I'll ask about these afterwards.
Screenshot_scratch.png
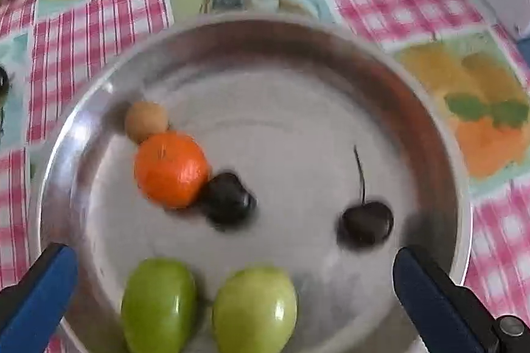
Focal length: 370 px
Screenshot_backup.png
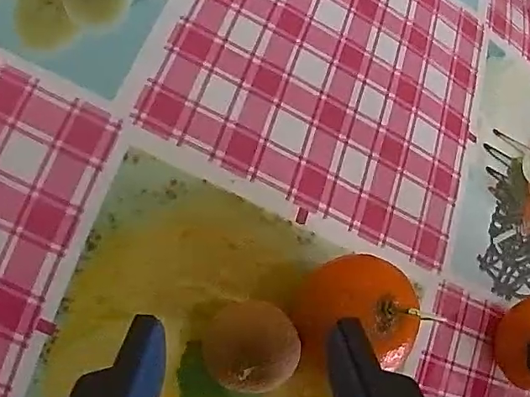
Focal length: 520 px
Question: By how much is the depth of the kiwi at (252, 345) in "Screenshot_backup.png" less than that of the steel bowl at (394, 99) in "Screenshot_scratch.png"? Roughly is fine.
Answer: 76 millimeters

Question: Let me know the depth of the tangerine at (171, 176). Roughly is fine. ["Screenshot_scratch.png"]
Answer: 187 millimeters

